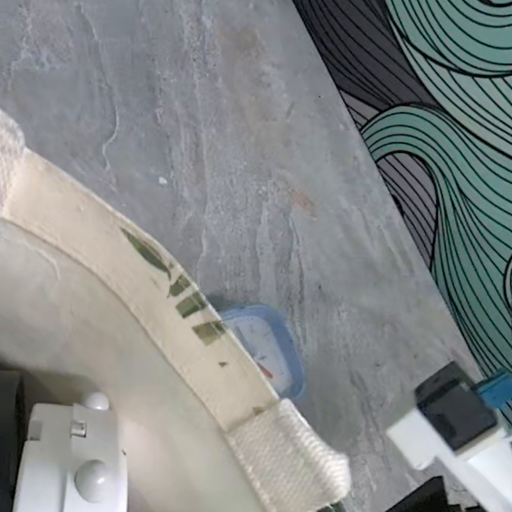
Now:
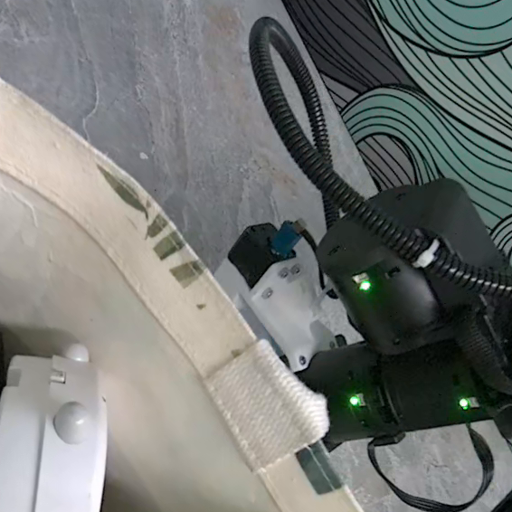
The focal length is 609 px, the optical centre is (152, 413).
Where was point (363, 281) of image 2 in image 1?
moved
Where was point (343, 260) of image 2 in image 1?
moved
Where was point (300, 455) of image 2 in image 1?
out of view
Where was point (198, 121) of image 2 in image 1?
[217, 144]
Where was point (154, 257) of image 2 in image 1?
[176, 315]
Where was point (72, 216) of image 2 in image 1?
[95, 273]
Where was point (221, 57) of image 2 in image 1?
[240, 78]
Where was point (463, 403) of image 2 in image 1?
moved
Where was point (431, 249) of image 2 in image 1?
moved
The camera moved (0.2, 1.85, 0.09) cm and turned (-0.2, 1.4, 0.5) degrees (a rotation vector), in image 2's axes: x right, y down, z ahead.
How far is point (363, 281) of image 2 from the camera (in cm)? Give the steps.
In image 1: it moved, so can't triangulate
Depth ~ 29.2 cm
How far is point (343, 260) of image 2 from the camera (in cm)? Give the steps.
In image 1: it moved, so can't triangulate
Depth ~ 29.5 cm
